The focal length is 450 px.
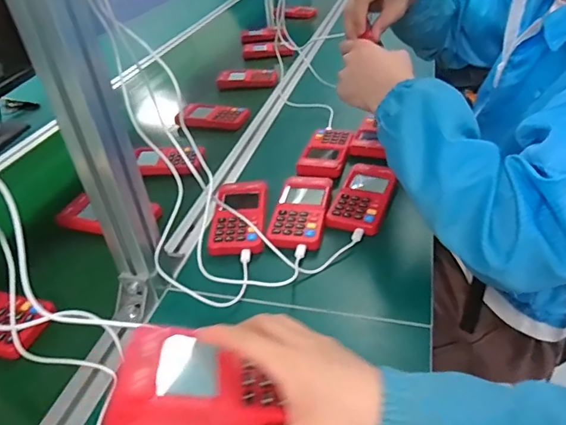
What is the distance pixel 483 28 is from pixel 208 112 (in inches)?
20.92

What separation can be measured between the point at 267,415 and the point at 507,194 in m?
0.30

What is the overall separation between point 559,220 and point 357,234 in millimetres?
222

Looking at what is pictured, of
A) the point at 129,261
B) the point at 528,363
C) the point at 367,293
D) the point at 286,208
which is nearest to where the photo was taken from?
the point at 129,261

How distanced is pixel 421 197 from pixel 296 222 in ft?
0.55

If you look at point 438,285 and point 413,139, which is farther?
point 438,285

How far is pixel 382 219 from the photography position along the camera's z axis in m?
0.59

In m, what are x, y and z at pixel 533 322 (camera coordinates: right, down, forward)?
(0.380, 0.166, 0.685)

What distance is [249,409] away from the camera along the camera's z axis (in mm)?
307

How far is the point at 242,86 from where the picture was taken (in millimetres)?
1072

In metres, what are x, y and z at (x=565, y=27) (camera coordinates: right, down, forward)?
(0.313, -0.205, 0.501)

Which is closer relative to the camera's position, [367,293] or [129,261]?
[129,261]

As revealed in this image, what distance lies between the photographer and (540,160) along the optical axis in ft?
1.38

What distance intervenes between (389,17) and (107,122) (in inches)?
17.28

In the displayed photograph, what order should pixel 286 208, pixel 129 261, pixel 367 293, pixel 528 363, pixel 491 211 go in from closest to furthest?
pixel 491 211 → pixel 129 261 → pixel 367 293 → pixel 286 208 → pixel 528 363

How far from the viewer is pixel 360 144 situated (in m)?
0.75

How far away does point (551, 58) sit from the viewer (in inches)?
21.97

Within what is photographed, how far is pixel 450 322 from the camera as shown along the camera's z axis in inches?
28.91

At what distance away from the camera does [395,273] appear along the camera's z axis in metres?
0.55

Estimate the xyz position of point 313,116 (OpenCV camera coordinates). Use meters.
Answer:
(0.060, -0.190, 0.890)

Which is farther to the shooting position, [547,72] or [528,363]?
[528,363]

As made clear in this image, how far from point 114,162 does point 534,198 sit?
397 mm

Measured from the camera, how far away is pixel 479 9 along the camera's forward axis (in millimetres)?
770
